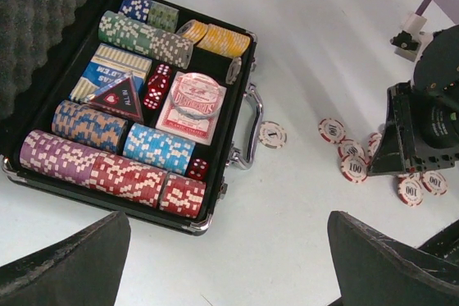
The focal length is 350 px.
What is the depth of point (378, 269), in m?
0.10
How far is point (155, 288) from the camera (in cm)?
34.5
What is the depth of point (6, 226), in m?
0.34
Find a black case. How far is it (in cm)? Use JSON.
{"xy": [55, 76], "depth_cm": 37.6}
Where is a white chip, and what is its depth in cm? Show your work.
Pixel: (272, 133)
Endpoints: (258, 134), (286, 134)
Size in the image = 286 - 258 = 28 px
Actual size ~ 3.8 cm
Distance = focal length * actual size / size in the image = 350 * 3.8 / 28 = 47.5 cm
